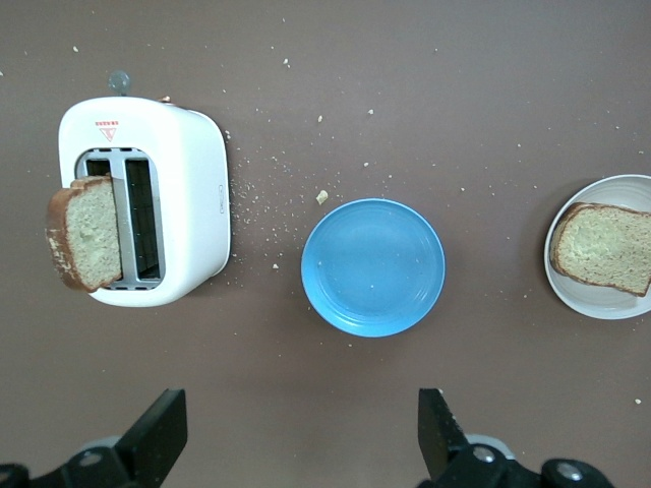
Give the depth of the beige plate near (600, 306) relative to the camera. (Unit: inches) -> 22 inches.
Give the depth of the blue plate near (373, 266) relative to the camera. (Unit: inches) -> 22 inches.
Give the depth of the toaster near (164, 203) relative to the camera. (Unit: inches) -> 16 inches.
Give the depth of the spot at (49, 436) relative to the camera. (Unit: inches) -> 26 inches.
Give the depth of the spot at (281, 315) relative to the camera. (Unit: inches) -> 23 inches.
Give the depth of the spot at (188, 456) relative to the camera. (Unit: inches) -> 26 inches.
